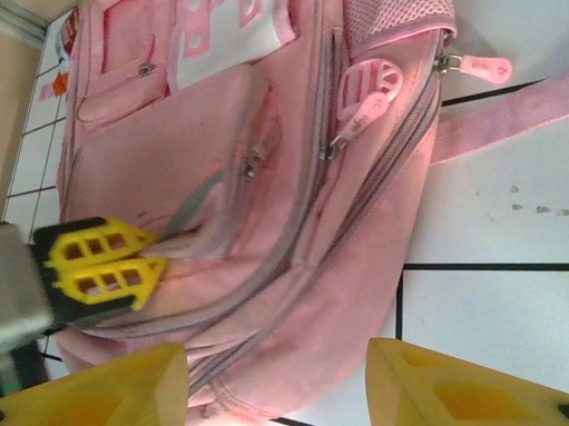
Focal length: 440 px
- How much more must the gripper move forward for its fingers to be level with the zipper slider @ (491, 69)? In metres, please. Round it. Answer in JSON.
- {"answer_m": 0.19}
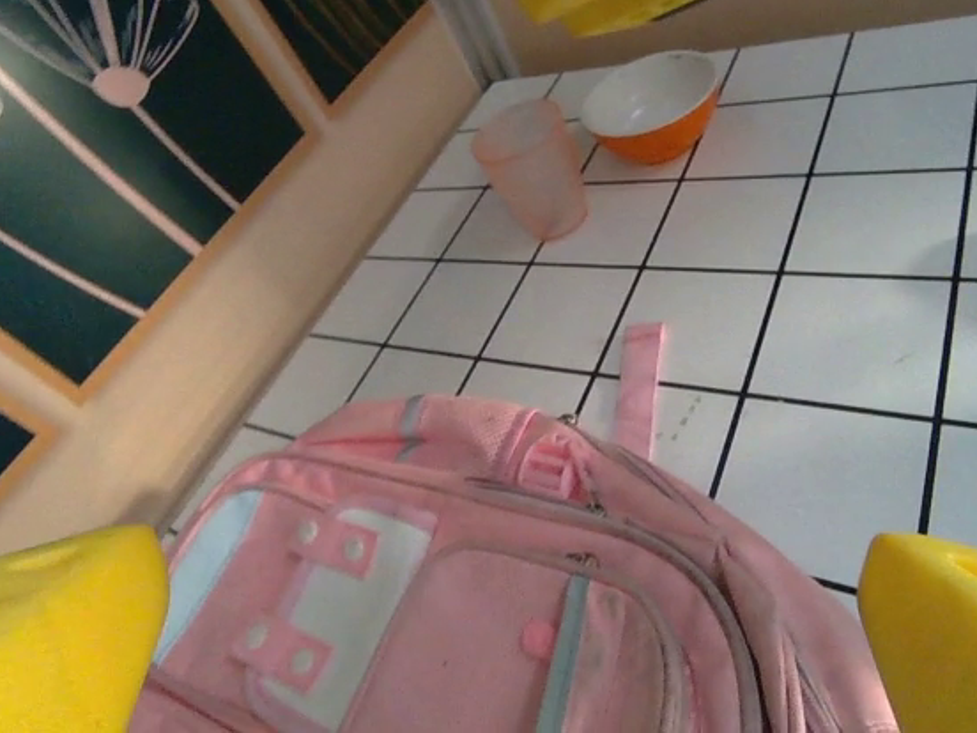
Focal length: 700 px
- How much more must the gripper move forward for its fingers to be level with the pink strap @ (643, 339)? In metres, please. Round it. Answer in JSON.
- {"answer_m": 0.35}
